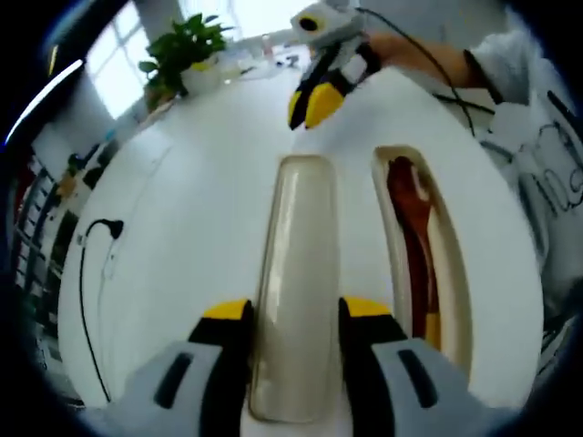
<question>The spot at pixel (297, 312) vs the spot at pixel (359, 151): is the first one farther from the camera?</question>
<answer>Nope.</answer>
<question>So how far away from us is the spot at pixel (235, 86) in this picture?</question>
<answer>Approx. 0.479 meters.</answer>
<question>I'd like to know which is nearer the camera: the spot at pixel (408, 166) or the spot at pixel (205, 320).</question>
<answer>The spot at pixel (205, 320).</answer>
<question>How far into the scene is the spot at pixel (207, 345), counting from the camera?</question>
<answer>Approx. 0.062 meters.</answer>
<question>What's the z-distance of the spot at pixel (400, 106) from the camera?</question>
<answer>Approx. 0.241 meters.</answer>
